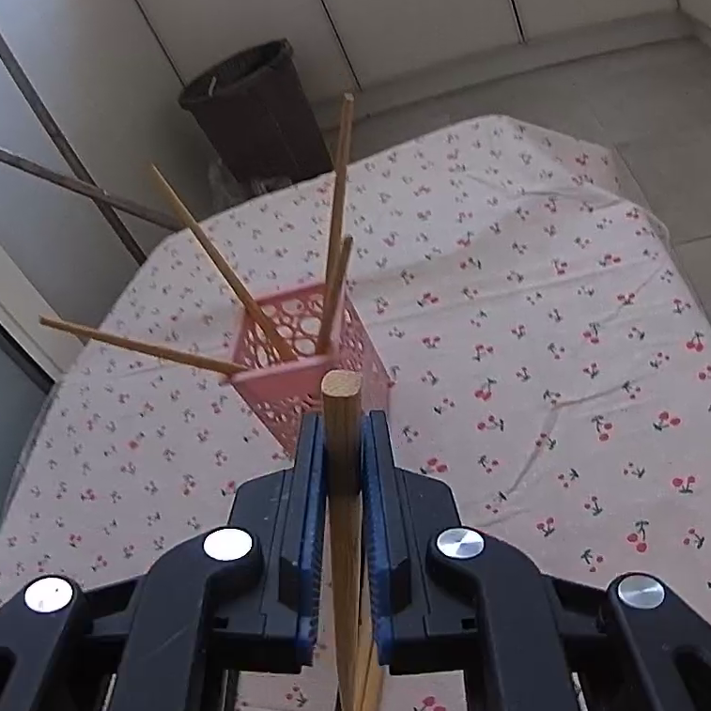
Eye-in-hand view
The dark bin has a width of 21.5 cm.
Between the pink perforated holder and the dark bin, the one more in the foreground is the pink perforated holder.
